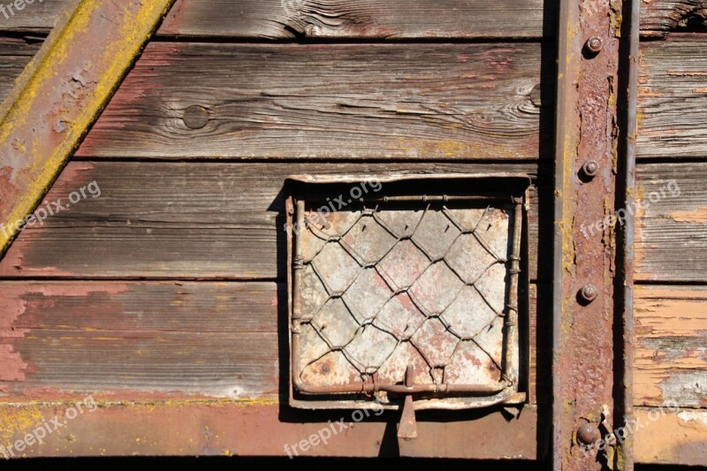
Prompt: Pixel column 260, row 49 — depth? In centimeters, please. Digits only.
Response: 93.0

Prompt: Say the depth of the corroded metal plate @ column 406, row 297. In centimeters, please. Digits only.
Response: 94.1

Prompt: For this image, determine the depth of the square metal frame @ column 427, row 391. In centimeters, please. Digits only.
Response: 92.2

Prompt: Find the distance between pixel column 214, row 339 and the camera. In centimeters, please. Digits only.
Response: 94.4

